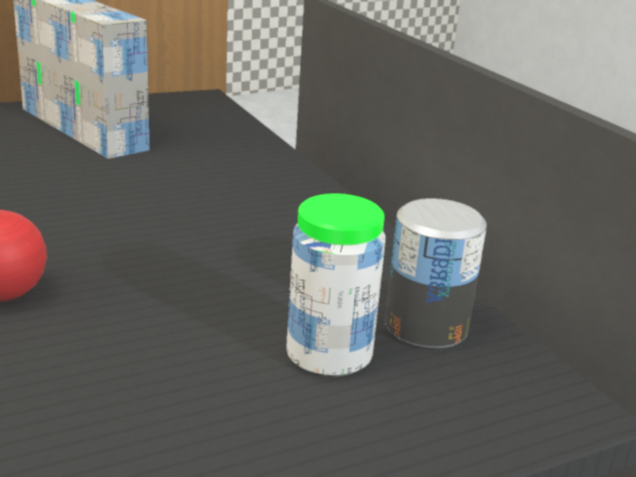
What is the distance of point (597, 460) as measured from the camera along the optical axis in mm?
607

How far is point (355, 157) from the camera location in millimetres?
1302

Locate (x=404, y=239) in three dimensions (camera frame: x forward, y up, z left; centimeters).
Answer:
(67.9, -0.1, -7.0)

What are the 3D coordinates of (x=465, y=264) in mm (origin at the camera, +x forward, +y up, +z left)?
(675, -21, -119)

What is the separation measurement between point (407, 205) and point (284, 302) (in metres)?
0.15

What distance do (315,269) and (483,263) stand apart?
0.47 meters

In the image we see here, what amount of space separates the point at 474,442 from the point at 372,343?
116mm

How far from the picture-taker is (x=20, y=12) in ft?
3.71

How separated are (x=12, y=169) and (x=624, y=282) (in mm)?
697

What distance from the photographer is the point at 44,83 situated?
113.0cm

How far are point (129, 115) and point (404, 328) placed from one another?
514 millimetres

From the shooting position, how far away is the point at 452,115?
105.6cm

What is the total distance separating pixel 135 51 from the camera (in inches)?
40.28

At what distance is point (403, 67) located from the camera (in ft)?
3.75

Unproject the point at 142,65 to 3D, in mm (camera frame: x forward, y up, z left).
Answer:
(1036, 211, 214)

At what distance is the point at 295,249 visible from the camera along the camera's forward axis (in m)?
0.63

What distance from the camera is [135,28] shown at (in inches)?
39.84

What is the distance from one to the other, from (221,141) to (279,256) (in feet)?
1.12

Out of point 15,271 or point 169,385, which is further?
point 15,271
